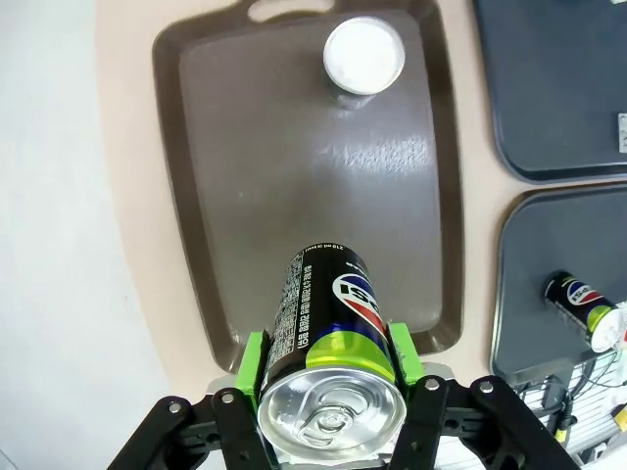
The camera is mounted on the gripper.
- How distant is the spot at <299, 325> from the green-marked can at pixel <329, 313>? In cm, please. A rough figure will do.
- 1 cm
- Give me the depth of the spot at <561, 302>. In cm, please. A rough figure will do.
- 35 cm
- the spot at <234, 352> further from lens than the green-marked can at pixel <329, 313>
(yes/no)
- Yes
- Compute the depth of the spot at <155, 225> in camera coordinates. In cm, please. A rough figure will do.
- 36 cm
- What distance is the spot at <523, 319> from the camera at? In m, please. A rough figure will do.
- 0.40 m
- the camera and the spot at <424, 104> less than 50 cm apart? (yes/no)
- Yes
